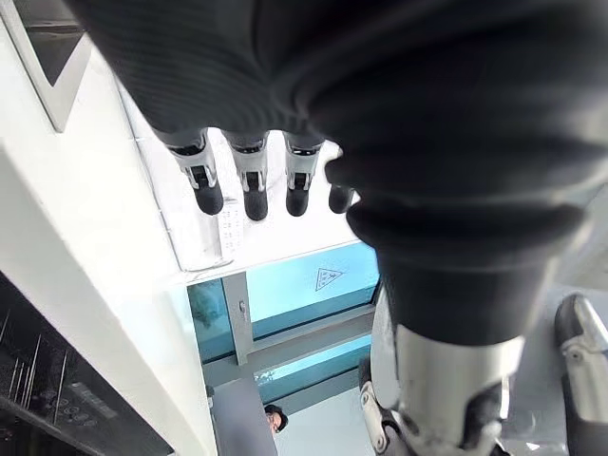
Input: Could you figure out which of pixel (404, 236) and pixel (155, 386) is farther away?
Output: pixel (155, 386)
Input: At what distance from the camera does pixel (204, 112) appear, in millimetres? No need to be exact.
Output: 84 mm
Input: What's the range from the camera to pixel (186, 78), in millimetres? No need to be exact.
Output: 70 mm
Input: quick check: pixel (329, 70) or pixel (108, 376) closer to cam?
Output: pixel (329, 70)
